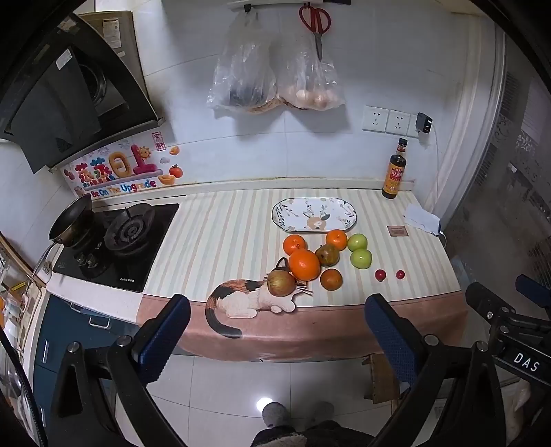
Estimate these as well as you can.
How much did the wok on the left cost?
The photo doesn't show what the wok cost, so I can't tell.
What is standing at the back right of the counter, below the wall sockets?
A dark bottle with a red cap
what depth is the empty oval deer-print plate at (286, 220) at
About 27.9 in.
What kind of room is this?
A kitchen
